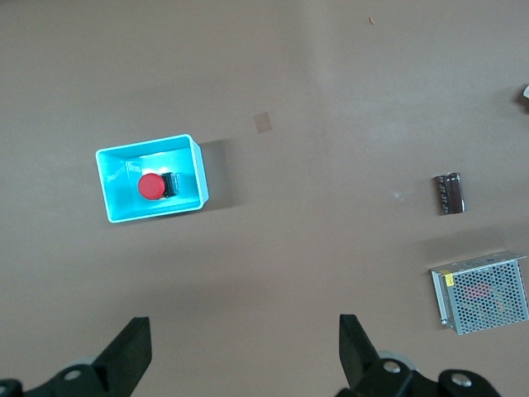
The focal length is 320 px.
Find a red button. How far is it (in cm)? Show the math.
Location: (151, 185)
Edge pixels: (138, 186), (164, 186)
Size in pixels = 164 - 138 = 26 px
True size ≈ 3.8 cm
Distance from the camera = focal length * true size / size in pixels = 320 * 3.8 / 26 = 46.8 cm
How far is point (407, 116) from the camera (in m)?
0.505
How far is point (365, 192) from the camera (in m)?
0.517
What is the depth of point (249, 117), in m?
0.518
